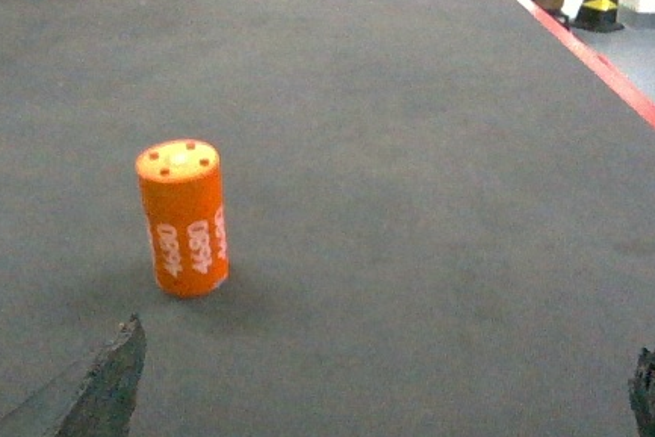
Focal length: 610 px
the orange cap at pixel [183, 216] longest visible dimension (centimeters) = 9.3
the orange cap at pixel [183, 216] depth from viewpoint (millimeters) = 328
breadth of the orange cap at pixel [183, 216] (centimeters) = 4.2
